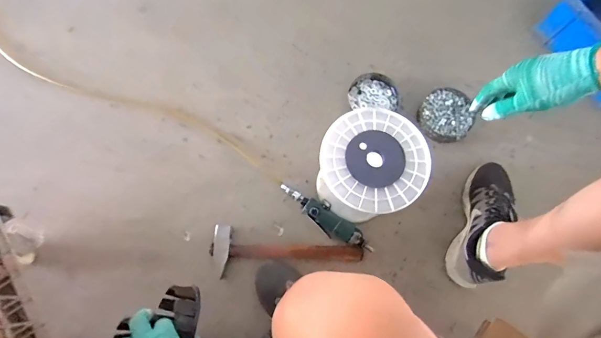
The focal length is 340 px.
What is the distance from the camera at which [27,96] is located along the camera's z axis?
0.810 metres

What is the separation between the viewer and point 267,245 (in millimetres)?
754

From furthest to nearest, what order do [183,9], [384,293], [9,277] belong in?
[183,9]
[9,277]
[384,293]

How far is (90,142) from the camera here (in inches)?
31.58

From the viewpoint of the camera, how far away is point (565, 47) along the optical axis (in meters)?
0.897

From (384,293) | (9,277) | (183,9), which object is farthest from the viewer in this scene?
(183,9)

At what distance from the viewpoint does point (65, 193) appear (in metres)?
0.766

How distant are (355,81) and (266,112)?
9.40 inches

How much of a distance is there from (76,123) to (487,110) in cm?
86.9

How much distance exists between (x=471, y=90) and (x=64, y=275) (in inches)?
41.39

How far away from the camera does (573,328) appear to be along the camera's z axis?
0.405 meters

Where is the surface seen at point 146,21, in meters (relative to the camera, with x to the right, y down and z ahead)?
(-0.456, -0.436, 0.995)

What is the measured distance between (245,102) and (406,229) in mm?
491

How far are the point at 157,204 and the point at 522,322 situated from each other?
81.8 centimetres

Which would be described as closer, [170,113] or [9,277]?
[9,277]

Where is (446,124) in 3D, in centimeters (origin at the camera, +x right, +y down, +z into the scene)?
(35.4, -10.9, 81.3)

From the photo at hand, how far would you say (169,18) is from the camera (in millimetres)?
978

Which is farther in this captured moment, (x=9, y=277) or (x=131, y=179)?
(x=131, y=179)

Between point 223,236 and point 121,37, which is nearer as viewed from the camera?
point 223,236

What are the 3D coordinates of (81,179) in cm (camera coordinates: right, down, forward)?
(-51.0, 2.5, 78.0)

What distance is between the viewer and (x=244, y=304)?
728mm

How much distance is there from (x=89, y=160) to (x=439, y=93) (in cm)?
86.0

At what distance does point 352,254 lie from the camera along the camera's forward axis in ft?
2.404
